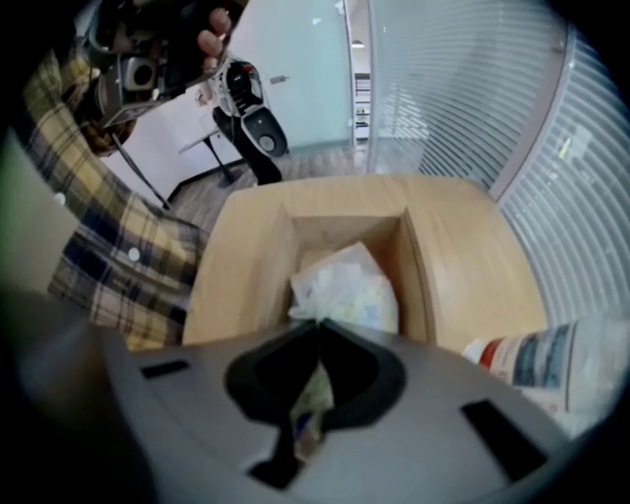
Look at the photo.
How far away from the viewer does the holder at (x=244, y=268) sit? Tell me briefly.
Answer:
That's 7.6in.
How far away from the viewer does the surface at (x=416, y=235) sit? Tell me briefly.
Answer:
That's 3.9in.
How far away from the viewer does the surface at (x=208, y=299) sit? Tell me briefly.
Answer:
That's 6.8in.
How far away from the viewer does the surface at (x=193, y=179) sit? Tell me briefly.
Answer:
That's 96.4in.
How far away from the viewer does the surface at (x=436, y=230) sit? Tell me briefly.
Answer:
That's 7.4in.
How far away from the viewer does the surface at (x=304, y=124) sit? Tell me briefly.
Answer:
That's 72.8in.
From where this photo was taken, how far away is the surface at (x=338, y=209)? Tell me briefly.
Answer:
9.0in.
